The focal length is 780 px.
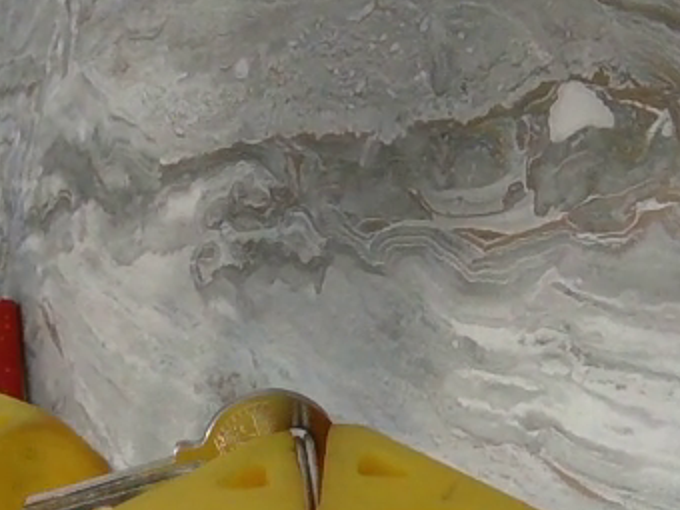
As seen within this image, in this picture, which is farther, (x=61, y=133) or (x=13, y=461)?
(x=61, y=133)

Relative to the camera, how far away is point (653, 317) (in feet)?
0.741

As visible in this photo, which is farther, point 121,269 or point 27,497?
point 121,269

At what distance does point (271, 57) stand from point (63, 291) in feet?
0.839

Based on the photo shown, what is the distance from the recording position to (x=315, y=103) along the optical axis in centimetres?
32.8

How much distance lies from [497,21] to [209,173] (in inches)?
7.06

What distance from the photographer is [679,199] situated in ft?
0.717

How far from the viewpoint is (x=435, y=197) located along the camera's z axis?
0.927ft

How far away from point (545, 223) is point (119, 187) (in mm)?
290

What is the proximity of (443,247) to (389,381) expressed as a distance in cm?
5.7

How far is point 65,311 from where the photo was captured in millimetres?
516

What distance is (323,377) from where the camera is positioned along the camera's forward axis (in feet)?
1.080

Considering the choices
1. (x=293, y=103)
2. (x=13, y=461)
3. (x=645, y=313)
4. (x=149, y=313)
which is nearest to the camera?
(x=13, y=461)

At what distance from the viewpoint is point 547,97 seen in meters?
0.247

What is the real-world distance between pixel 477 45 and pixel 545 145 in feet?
0.147

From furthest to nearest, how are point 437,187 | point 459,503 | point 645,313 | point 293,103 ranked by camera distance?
point 293,103
point 437,187
point 645,313
point 459,503

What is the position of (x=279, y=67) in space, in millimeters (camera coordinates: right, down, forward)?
(-28, -85, 346)

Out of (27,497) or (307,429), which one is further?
(27,497)

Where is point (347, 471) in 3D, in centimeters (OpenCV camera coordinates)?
(0.1, 2.2, 8.3)

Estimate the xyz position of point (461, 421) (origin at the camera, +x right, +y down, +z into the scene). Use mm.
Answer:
(41, 56, 277)

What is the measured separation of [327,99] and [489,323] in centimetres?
11.8

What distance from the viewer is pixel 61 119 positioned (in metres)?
0.522

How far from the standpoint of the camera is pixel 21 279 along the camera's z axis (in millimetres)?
574
